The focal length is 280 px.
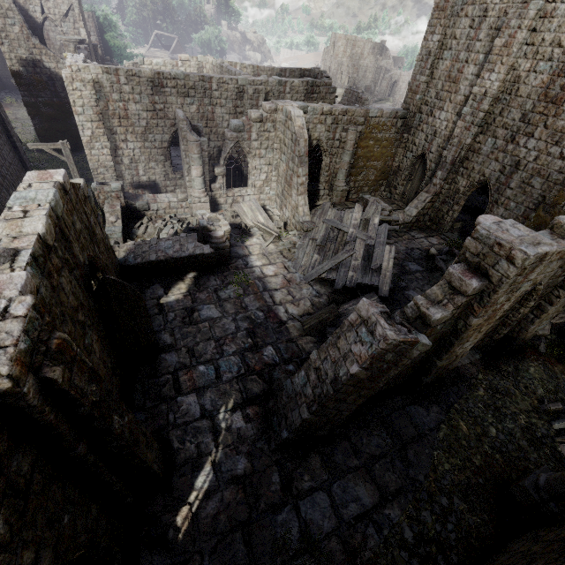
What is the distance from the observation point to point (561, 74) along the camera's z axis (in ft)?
40.9

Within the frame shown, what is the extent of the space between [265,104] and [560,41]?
1350 centimetres

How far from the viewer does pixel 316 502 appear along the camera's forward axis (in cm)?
729

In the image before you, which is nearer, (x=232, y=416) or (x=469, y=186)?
(x=232, y=416)

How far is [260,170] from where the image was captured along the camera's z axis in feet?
58.6

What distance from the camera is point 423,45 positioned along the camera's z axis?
17625 mm

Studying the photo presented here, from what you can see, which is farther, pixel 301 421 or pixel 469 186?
pixel 469 186

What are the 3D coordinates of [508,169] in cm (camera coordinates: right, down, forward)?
(1194, -596, 1495)

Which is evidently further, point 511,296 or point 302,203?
point 302,203

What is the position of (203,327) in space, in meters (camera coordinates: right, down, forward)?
(-3.12, 1.76, 11.16)

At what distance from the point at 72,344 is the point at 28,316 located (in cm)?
80

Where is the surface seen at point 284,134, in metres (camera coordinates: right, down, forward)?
(0.13, -8.47, 16.19)

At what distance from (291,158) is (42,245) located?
13493 millimetres

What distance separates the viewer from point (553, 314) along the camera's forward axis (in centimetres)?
1044

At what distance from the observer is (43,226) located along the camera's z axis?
197 inches

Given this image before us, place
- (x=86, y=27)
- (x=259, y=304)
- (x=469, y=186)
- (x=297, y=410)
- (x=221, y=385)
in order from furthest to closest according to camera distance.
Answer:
(x=86, y=27), (x=469, y=186), (x=259, y=304), (x=221, y=385), (x=297, y=410)

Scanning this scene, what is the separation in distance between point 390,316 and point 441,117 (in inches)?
667

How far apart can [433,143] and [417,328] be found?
16.6 meters

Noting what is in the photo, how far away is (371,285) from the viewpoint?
1329 centimetres

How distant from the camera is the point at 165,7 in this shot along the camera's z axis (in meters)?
73.8

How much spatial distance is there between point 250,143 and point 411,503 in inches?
688

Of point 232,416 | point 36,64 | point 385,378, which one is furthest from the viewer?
point 36,64

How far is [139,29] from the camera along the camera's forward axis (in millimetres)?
70438
